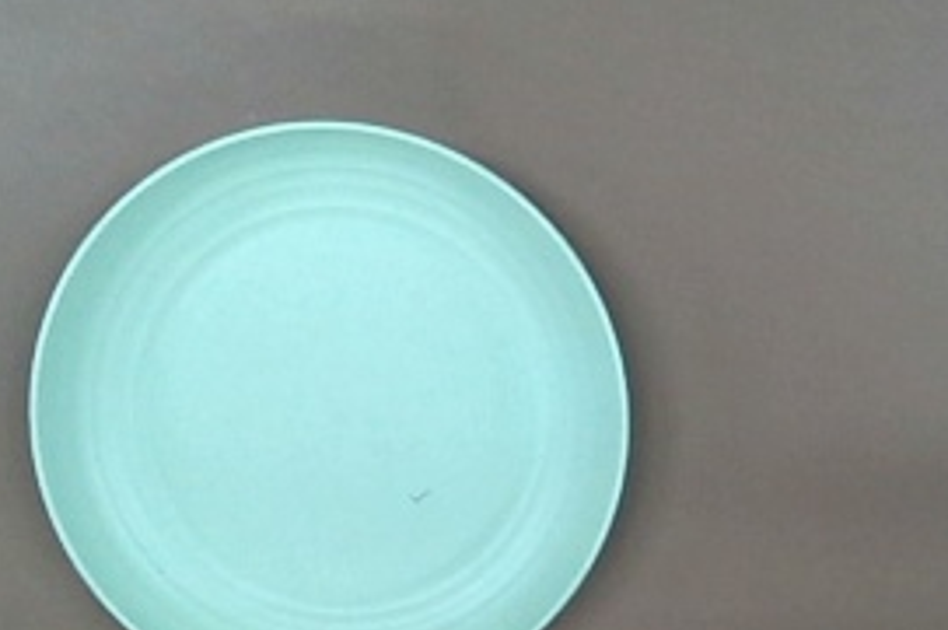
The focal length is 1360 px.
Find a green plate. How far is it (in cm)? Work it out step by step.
Location: (327, 414)
Edge pixels: (29, 416), (627, 416)
Size in the image = 627 - 29 = 598 px
Real size ≈ 22.7 cm
Depth = focal length * real size / size in the image = 1360 * 22.7 / 598 = 51.6 cm
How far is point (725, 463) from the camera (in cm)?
54.1
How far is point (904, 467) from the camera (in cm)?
54.2
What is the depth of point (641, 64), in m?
0.513
